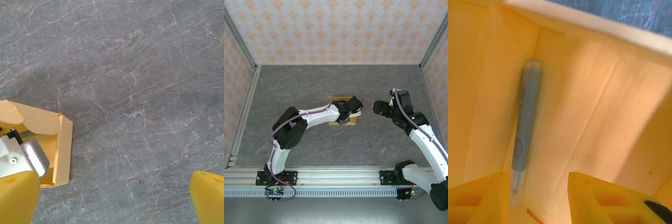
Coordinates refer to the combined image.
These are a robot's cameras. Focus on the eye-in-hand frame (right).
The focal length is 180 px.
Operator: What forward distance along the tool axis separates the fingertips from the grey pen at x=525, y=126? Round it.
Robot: 4 cm
